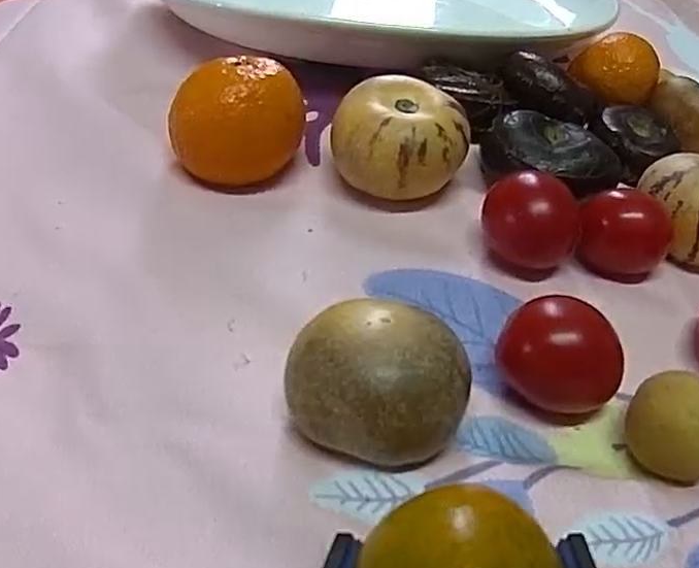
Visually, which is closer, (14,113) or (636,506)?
(636,506)

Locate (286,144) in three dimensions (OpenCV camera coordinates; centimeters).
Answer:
(-2.2, -4.6, 20.7)

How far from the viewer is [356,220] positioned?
0.20m

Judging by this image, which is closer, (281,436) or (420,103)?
(281,436)

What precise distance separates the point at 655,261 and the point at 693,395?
0.204 ft

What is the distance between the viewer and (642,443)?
0.441ft

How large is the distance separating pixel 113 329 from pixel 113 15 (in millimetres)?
239

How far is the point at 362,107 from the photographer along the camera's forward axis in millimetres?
201

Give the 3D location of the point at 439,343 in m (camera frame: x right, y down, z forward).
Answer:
(0.019, 0.013, 0.134)

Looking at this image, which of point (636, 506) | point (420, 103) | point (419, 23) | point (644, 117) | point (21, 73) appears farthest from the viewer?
point (419, 23)

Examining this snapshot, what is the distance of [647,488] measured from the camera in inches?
5.13

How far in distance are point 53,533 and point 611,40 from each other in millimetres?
276

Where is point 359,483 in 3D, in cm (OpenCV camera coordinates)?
(0.2, 4.4, 13.5)

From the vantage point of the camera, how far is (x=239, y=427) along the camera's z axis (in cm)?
14.6

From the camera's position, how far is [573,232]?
0.600 feet

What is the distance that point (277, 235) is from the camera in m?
0.20

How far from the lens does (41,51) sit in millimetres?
292

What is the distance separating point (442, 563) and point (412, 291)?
3.98 inches

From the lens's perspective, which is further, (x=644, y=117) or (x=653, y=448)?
(x=644, y=117)

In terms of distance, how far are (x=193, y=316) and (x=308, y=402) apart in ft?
0.18

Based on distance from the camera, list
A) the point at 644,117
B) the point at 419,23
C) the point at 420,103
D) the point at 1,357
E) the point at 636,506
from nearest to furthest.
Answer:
the point at 636,506
the point at 1,357
the point at 420,103
the point at 644,117
the point at 419,23

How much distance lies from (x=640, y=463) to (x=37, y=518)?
144mm

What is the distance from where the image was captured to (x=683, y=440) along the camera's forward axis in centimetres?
12.8
